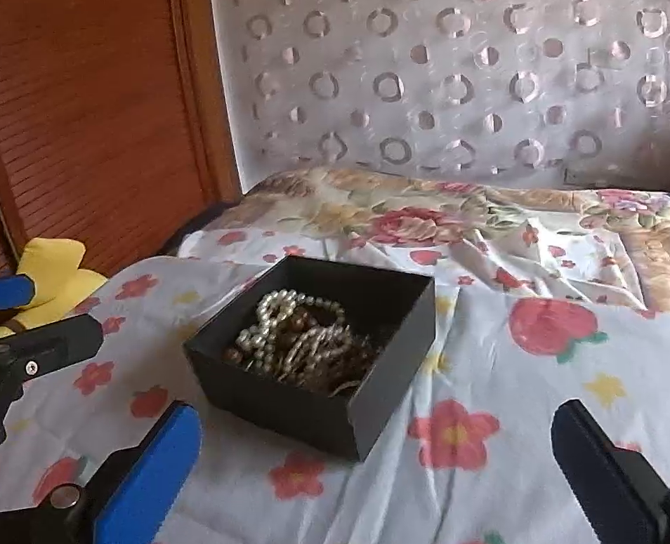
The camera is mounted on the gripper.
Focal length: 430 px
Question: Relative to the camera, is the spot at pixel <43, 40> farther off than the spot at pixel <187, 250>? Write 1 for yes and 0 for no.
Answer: 0

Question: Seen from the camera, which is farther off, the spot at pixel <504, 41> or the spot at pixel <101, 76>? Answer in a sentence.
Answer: That's the spot at pixel <504, 41>.

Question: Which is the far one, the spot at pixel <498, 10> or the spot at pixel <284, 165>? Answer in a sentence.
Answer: The spot at pixel <284, 165> is further.

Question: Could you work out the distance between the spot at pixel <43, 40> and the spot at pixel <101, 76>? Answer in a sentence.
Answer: My estimate is 0.21 metres.

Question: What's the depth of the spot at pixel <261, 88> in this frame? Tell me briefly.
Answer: 2.13 metres or so.

